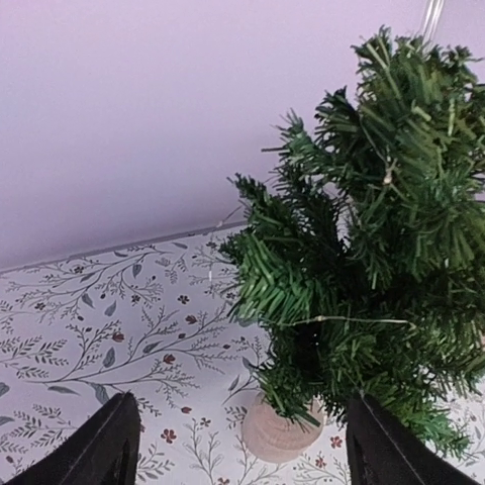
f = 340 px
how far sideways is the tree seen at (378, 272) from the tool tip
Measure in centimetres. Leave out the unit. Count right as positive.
+6.4
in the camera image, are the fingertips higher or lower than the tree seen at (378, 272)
lower
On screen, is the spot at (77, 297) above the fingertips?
yes
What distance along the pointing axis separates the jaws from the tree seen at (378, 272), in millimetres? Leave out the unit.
70
